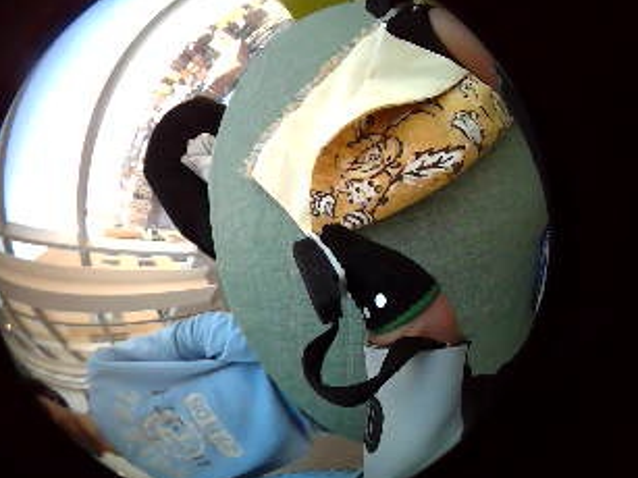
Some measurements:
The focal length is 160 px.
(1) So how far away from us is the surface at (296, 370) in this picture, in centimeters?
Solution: 15.0 cm, roughly.
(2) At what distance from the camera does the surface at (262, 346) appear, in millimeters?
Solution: I'd estimate 170 mm.
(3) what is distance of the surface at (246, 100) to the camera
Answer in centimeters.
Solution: Around 21.1 cm.
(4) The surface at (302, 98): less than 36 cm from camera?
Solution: yes
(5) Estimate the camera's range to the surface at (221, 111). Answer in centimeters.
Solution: The surface at (221, 111) sits about 39.6 cm away.
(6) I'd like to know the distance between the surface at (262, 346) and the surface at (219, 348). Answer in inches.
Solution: roughly 5.9 in
